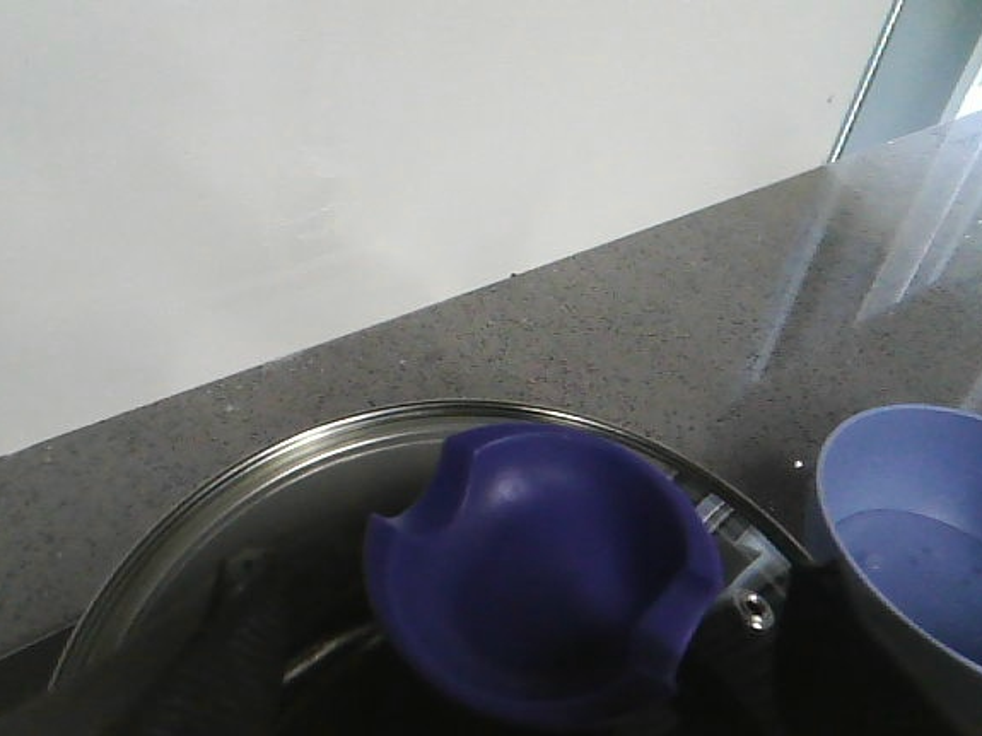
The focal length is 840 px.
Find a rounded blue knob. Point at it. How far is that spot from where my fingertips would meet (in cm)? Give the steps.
Where the fingertips would meet: at (537, 615), depth ≈ 11.6 cm
Rounded blue knob: at (540, 572), depth ≈ 14.5 cm
Forward = object depth − fingertip depth = 14.5 − 11.6 = 2.9 cm
Right of the fingertips ≈ 0.0 cm
Down from the fingertips ≈ 0.1 cm
Total distance = √(forward² + right² + down²) = √(2.9² + 0.0² + 0.1²) = 2.9 cm
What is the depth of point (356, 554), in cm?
19.7
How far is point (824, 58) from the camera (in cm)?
64.3
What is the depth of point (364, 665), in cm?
17.3
